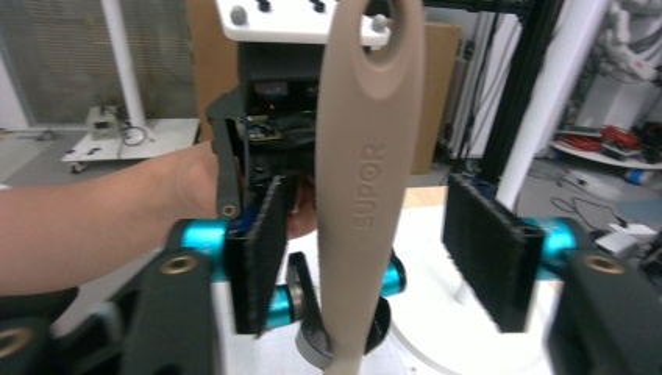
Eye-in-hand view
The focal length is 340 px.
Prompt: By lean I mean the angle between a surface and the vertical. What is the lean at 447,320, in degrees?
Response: 90

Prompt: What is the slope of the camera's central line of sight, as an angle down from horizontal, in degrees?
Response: 30

